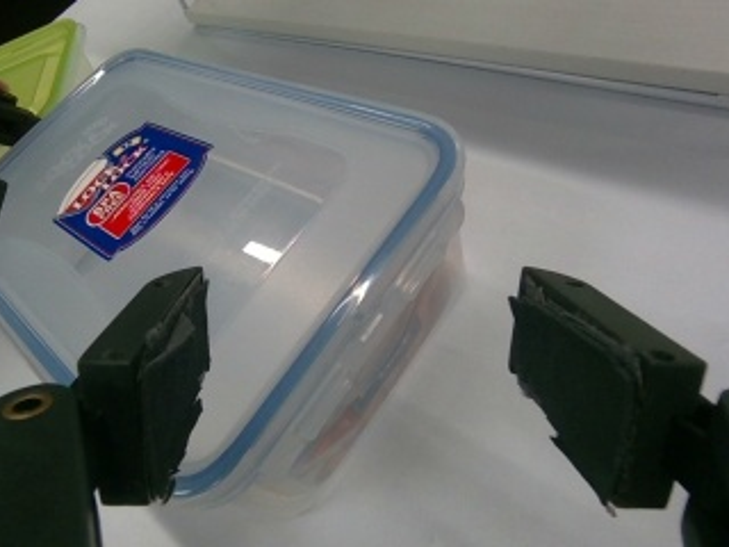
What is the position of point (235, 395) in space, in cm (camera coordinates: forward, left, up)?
(11.6, 3.1, -2.9)

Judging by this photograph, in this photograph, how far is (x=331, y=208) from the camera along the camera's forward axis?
5.44 inches

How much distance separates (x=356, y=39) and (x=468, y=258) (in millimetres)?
159

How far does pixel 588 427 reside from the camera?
81 mm

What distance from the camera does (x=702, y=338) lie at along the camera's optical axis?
16.2 centimetres

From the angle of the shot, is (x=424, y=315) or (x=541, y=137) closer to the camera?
(x=424, y=315)

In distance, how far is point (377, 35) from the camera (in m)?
0.273

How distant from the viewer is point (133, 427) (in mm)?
65

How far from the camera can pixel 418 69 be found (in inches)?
10.41

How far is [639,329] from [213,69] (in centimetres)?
17.5

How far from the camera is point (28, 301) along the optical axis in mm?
149

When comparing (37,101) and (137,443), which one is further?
(37,101)

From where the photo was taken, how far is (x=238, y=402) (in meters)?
0.115

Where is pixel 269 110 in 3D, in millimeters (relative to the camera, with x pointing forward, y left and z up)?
(166, 32, 56)

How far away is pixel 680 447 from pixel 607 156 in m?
0.161

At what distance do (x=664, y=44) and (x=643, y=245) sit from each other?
0.292ft

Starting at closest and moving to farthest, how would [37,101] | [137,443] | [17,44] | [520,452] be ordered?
[137,443]
[520,452]
[37,101]
[17,44]
